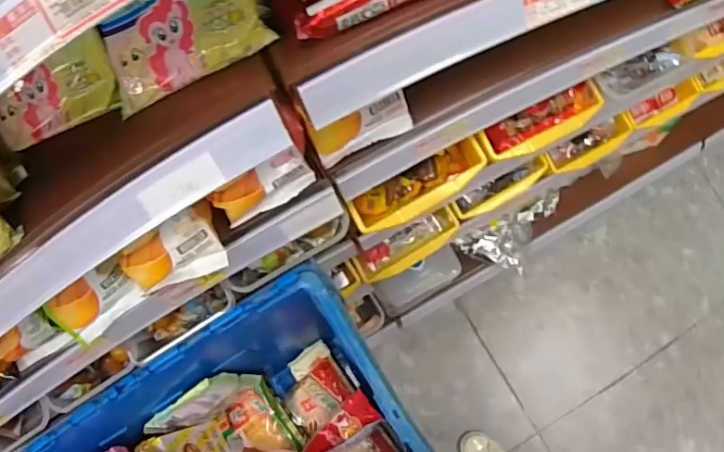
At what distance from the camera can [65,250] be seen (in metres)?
0.396

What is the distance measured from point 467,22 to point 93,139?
0.300 m

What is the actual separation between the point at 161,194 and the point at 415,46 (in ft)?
0.705

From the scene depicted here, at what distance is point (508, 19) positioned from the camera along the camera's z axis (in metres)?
0.423

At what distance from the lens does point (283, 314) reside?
0.863 meters

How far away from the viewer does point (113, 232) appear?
40.3 cm

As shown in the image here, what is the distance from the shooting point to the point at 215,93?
0.394m

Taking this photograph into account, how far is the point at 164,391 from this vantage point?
740 millimetres

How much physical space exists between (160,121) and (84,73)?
7.3cm

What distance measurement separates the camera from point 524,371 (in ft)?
4.255

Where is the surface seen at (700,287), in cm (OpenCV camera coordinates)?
(88.7, 15.8, 130.7)

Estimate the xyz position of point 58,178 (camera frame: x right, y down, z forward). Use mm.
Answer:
(-238, -39, 397)

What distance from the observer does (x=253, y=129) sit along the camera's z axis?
39.5cm

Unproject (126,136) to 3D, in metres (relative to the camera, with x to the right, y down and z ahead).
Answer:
(-0.180, -0.067, 0.401)

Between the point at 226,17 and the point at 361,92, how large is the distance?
0.116m

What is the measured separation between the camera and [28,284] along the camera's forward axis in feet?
1.309

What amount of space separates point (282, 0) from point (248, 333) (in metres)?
0.590
